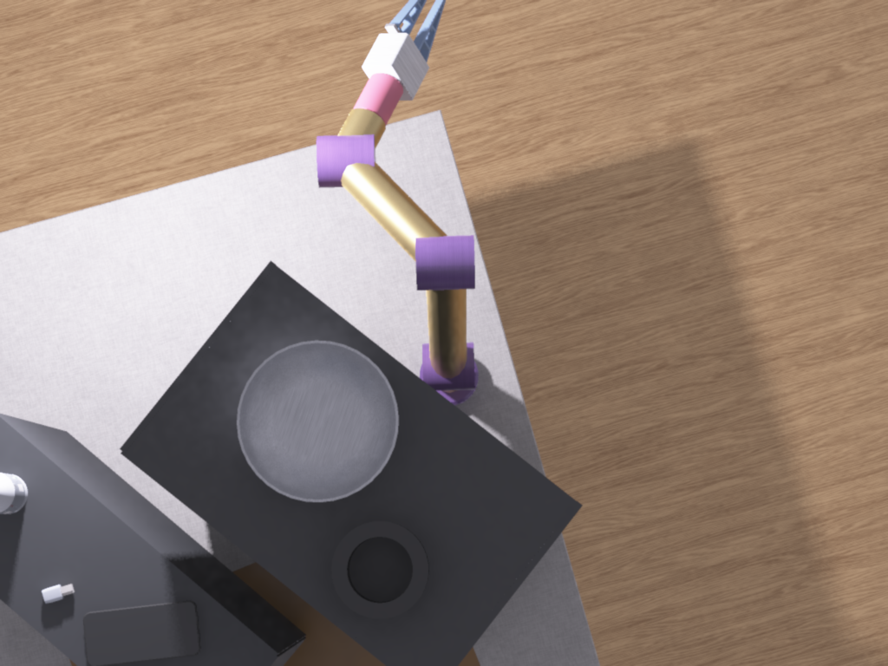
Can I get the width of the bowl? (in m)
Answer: 0.19
